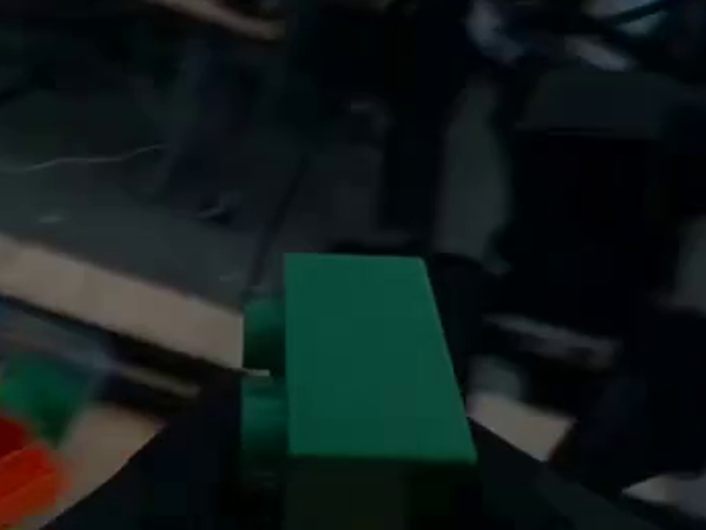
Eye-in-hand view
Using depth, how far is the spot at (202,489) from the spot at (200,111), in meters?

About 3.222 meters, straight-line.

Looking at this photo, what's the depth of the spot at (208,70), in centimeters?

The depth is 281.7 centimeters.

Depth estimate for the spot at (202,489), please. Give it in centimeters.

Around 6.6 centimeters.

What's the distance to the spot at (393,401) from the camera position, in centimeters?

Around 7.9 centimeters.

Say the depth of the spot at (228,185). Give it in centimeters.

Roughly 292.1 centimeters.

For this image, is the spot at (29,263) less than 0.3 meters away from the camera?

no

